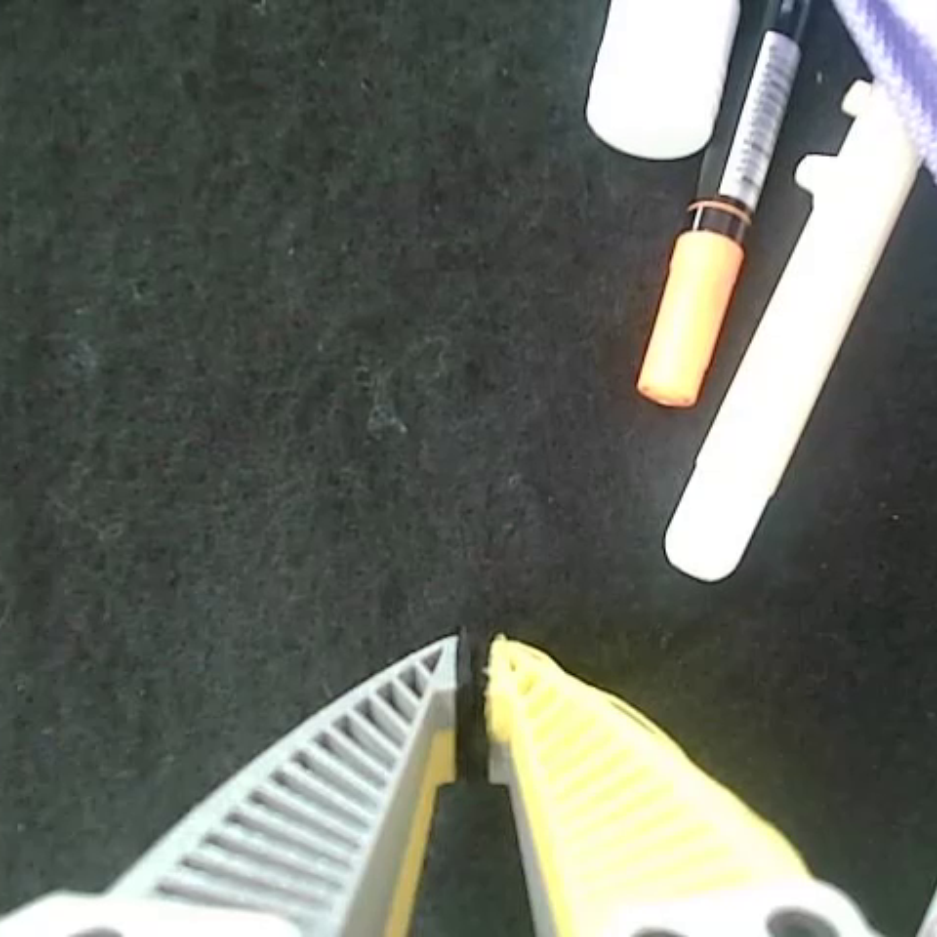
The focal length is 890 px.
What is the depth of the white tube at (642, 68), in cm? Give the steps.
True size ≈ 2.2 cm
Endpoints: (595, 58), (723, 86)
Size in the image = sqrt((723 - 595)^2 + (86 - 58)^2) = 131 px
Distance from the camera = focal length * true size / size in the image = 890 * 2.2 / 131 = 14.9 cm
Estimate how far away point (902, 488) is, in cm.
15.0
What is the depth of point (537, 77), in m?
0.158
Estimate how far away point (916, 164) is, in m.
0.148
